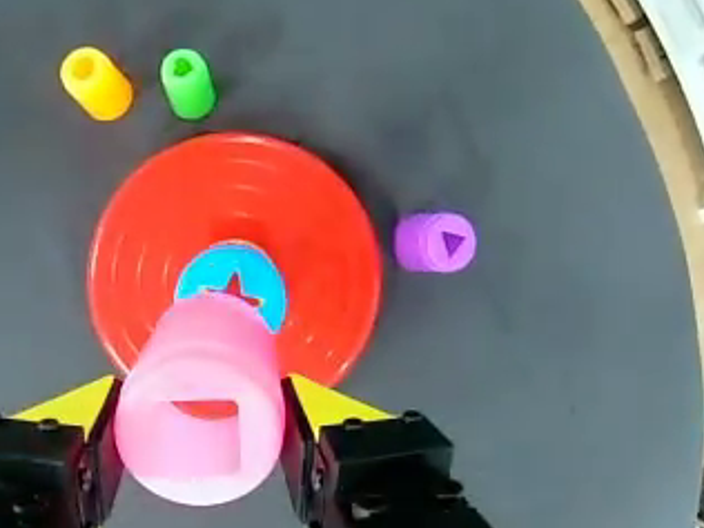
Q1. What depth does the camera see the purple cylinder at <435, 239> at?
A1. Roughly 25.0 cm from the viewpoint.

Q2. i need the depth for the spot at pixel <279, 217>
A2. About 25.6 cm from the camera.

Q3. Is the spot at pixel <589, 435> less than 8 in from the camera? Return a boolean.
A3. false

